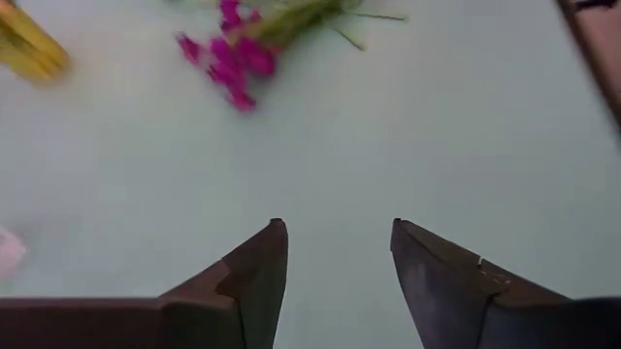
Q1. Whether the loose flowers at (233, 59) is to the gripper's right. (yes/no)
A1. no

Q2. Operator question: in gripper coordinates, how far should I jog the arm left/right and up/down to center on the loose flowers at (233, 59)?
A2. 8.7 centimeters left / 5.9 centimeters up

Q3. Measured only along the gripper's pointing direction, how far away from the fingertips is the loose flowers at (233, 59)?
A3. 22.2 centimeters

